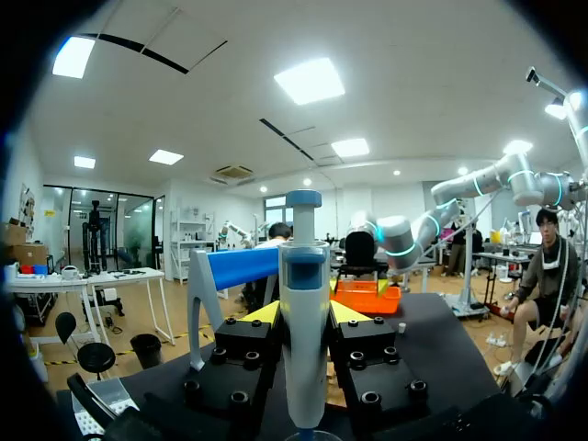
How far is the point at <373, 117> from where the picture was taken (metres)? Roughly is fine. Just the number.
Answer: 2.3
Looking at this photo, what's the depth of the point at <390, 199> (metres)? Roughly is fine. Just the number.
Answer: 5.0
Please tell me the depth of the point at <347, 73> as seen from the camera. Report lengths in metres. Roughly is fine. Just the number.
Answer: 1.5
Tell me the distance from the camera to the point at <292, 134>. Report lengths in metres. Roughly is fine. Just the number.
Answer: 2.8
